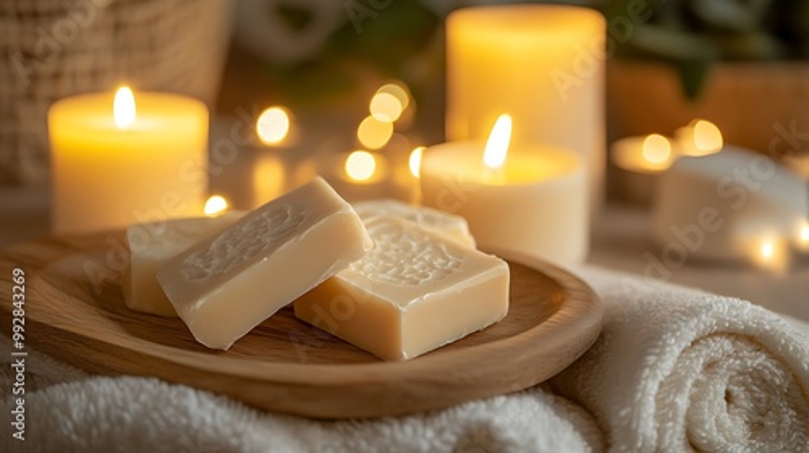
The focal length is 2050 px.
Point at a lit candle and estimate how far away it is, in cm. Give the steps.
Location: (529, 78)
Edge pixels: (447, 18), (604, 135)
Apparent size = √((604 − 447)² + (135 − 18)²) = 196 px
True size ≈ 9.7 cm
Distance from the camera = focal length × true size / apparent size = 2050 × 9.7 / 196 = 101.5 cm
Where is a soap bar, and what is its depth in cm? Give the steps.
Location: (262, 262)
Edge pixels: (178, 313), (353, 209)
Apparent size = √((353 − 178)² + (313 − 209)²) = 204 px
True size ≈ 7.4 cm
Distance from the camera = focal length × true size / apparent size = 2050 × 7.4 / 204 = 74.4 cm
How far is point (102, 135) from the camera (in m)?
0.94
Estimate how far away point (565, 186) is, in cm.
90.8
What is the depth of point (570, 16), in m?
1.04
